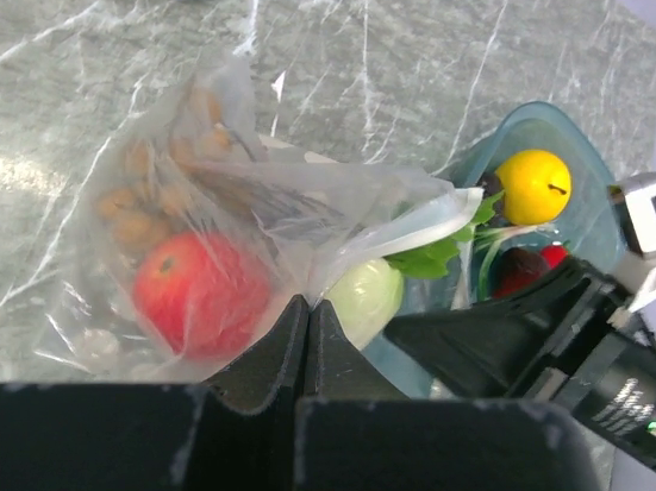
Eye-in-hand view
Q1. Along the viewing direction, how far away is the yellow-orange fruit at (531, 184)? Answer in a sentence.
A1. The yellow-orange fruit at (531, 184) lies at roughly 46.3 cm from the camera.

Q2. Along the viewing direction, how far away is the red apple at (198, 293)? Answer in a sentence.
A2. The red apple at (198, 293) lies at roughly 26.0 cm from the camera.

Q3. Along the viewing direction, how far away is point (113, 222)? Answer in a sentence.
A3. Point (113, 222) lies at roughly 31.9 cm from the camera.

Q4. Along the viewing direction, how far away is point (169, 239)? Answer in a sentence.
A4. Point (169, 239) lies at roughly 28.6 cm from the camera.

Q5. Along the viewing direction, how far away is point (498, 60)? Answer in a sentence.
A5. Point (498, 60) lies at roughly 52.3 cm from the camera.

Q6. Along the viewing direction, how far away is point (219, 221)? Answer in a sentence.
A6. Point (219, 221) lies at roughly 27.8 cm from the camera.

